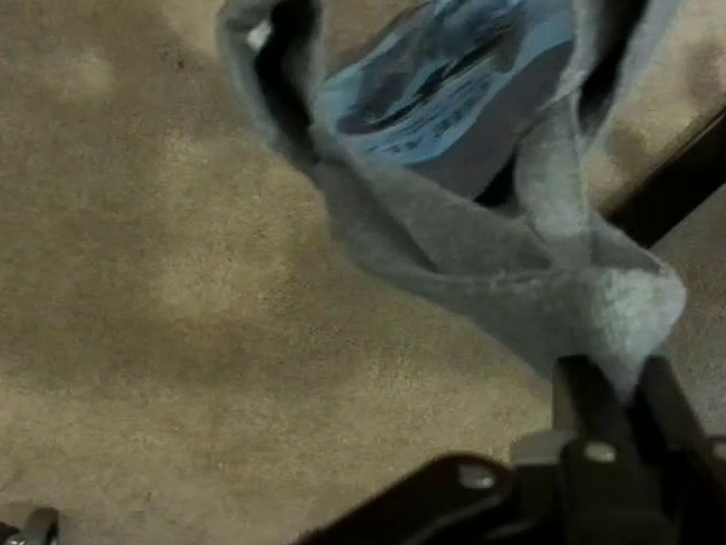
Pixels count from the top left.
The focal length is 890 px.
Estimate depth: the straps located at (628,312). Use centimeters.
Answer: The straps located at (628,312) sits about 15.1 cm away.
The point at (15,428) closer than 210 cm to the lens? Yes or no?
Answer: yes
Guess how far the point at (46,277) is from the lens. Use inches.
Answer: About 52.4 in.
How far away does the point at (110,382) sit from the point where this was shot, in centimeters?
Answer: The depth is 139.0 cm.
